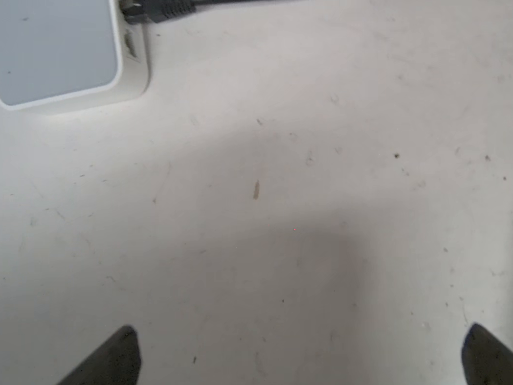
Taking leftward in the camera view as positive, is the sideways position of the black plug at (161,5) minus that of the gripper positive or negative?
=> Positive
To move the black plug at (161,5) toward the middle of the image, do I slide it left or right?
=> Right
